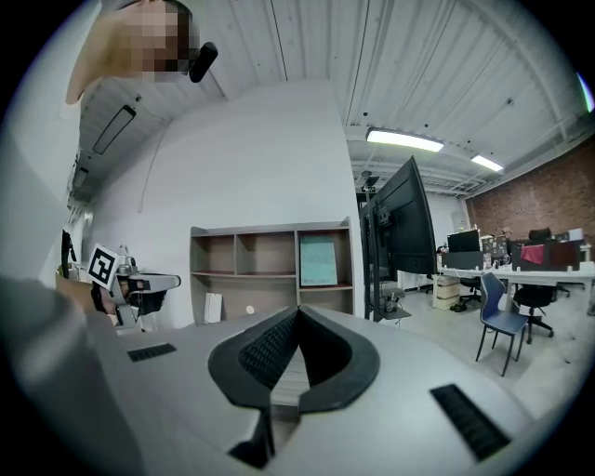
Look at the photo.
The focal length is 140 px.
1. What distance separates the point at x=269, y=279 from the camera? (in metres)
0.755 m
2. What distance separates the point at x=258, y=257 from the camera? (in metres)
0.782 m
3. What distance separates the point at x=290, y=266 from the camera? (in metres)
0.760 m
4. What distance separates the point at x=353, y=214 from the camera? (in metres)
0.770 m
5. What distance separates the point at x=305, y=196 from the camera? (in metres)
0.799 m
